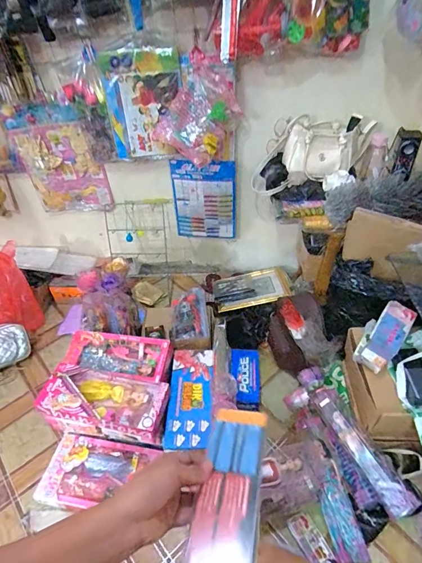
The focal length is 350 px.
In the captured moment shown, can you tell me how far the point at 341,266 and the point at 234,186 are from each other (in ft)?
1.76

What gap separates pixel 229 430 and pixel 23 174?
134.5cm

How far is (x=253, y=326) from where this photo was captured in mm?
1291

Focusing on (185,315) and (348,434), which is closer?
(348,434)

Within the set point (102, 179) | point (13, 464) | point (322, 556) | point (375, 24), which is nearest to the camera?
point (322, 556)

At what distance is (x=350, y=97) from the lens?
110.1 centimetres

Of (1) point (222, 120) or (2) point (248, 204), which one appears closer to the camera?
(1) point (222, 120)

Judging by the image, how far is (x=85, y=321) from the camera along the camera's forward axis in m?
1.37

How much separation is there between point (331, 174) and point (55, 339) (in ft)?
4.02

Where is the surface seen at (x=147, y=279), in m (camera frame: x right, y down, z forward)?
(-0.298, -0.009, 1.634)

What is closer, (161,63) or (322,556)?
(322,556)

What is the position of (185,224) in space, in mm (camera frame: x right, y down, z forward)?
(-109, -243, 1481)

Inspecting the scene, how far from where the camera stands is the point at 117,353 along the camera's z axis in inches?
43.71

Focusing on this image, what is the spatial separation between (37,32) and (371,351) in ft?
4.10

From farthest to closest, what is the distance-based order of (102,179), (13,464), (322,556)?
(102,179) > (13,464) > (322,556)

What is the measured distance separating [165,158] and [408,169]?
80.6 centimetres

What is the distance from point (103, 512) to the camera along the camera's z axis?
31.4 centimetres

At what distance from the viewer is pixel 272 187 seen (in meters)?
1.18

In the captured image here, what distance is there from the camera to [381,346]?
869 millimetres

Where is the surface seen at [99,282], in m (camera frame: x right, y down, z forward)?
(-0.356, 0.003, 1.109)

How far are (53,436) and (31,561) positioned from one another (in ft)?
3.09

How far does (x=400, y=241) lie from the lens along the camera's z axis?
938 mm

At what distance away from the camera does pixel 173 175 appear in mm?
1325
